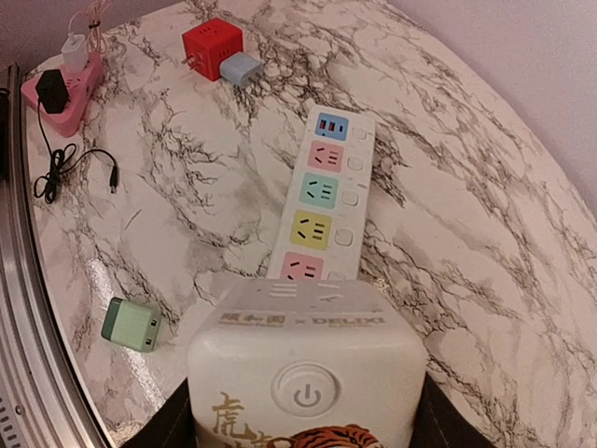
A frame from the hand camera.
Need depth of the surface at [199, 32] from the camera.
Approx. 14.3 in

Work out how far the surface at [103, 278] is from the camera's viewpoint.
Approx. 11.3 in

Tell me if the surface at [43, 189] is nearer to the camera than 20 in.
Yes

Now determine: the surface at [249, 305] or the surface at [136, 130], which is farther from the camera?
The surface at [136, 130]

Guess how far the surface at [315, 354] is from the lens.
Approx. 2.6 in

